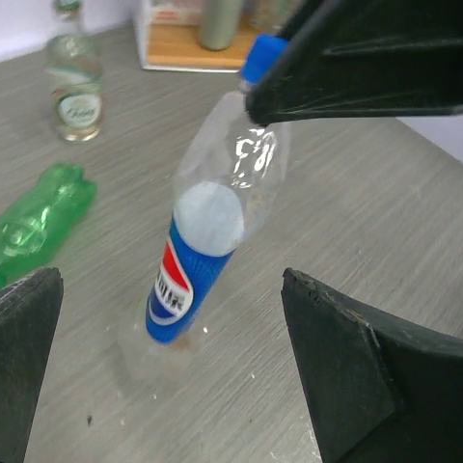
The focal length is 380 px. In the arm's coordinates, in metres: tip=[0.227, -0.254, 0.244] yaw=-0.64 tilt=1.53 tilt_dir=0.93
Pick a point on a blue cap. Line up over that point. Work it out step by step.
Blue cap: at (268, 47)
Spot straight below the gripper: (139, 410)
Gap right in the image ≈ 0.033 m
Gap up in the image ≈ 0.081 m
Image right, in the arm's axes = (cos(yaw), sin(yaw)) = (cos(-0.64), sin(-0.64)) = (0.802, -0.597)
Image up, in the arm's axes = (-sin(yaw), cos(yaw)) = (0.597, 0.802)
Move = gap right · image right + gap up · image up = 0.033 · (0.802, -0.597) + 0.081 · (0.597, 0.802) = (0.075, 0.045) m
New position = tip + move = (0.227, -0.254) + (0.075, 0.045) = (0.302, -0.209) m
Distance to move = √(0.075² + 0.045²) = 0.087 m
Lined up already (within 0.02 m)? 0.087 ≥ 0.02, so no
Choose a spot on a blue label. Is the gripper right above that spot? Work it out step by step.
Blue label: at (189, 272)
Spot straight below the gripper: (139, 410)
Gap right in the image ≈ 0.014 m
Gap up in the image ≈ 0.028 m
Image right, in the arm's axes = (cos(yaw), sin(yaw)) = (cos(-0.64), sin(-0.64)) = (0.802, -0.597)
Image up, in the arm's axes = (-sin(yaw), cos(yaw)) = (0.597, 0.802)
Move = gap right · image right + gap up · image up = 0.014 · (0.802, -0.597) + 0.028 · (0.597, 0.802) = (0.028, 0.014) m
New position = tip + move = (0.227, -0.254) + (0.028, 0.014) = (0.255, -0.240) m
Distance to move = √(0.028² + 0.014²) = 0.031 m
Lined up (within 0.02 m)? 0.031 ≥ 0.02, so no
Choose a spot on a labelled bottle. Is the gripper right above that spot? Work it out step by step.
Labelled bottle: at (73, 53)
Spot straight below the gripper: (139, 410)
Gap right in the image ≈ -0.098 m
Gap up in the image ≈ 0.328 m
Image right, in the arm's axes = (cos(yaw), sin(yaw)) = (cos(-0.64), sin(-0.64)) = (0.802, -0.597)
Image up, in the arm's axes = (-sin(yaw), cos(yaw)) = (0.597, 0.802)
Move = gap right · image right + gap up · image up = -0.098 · (0.802, -0.597) + 0.328 · (0.597, 0.802) = (0.117, 0.322) m
New position = tip + move = (0.227, -0.254) + (0.117, 0.322) = (0.344, 0.068) m
Distance to move = √(0.117² + 0.322²) = 0.343 m
Lined up (within 0.02 m)? 0.343 ≥ 0.02, so no
